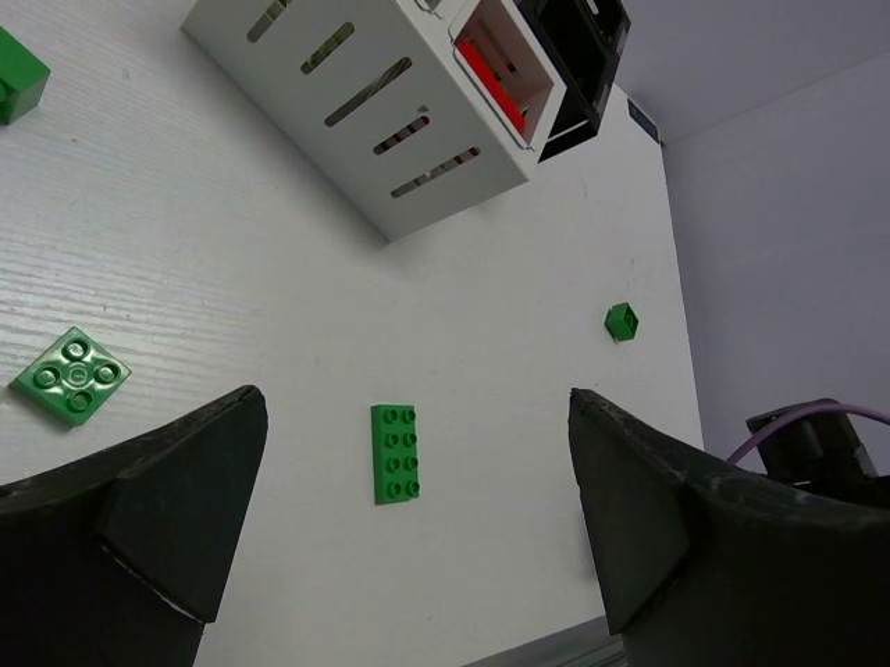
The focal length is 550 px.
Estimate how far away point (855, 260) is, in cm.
73.7
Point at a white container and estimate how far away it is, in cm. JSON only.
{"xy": [366, 82], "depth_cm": 30.8}
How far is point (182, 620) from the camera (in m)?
0.102
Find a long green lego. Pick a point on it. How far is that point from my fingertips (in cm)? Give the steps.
Where the fingertips would meet: pixel (414, 400), depth: about 14.9 cm
Long green lego: pixel (394, 431), depth: about 37.0 cm
Forward = object depth - fingertip depth = 37.0 - 14.9 = 22.1 cm
Right of the fingertips: about -2.2 cm
Down from the fingertips: about 4.6 cm
Distance = sqrt(forward^2 + right^2 + down^2) = sqrt(22.1^2 + (-2.2)^2 + 4.6^2) = 22.7 cm
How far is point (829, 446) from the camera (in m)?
0.434
